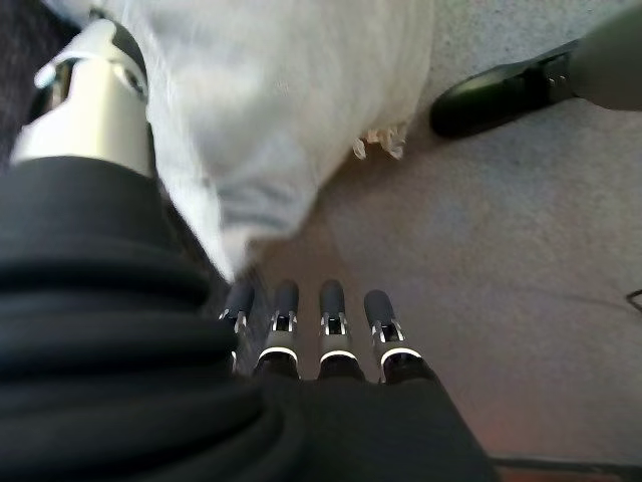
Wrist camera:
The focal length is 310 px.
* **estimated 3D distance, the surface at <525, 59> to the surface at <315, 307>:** 53 centimetres
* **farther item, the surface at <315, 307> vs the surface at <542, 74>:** The surface at <315, 307>
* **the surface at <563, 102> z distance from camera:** 39 centimetres
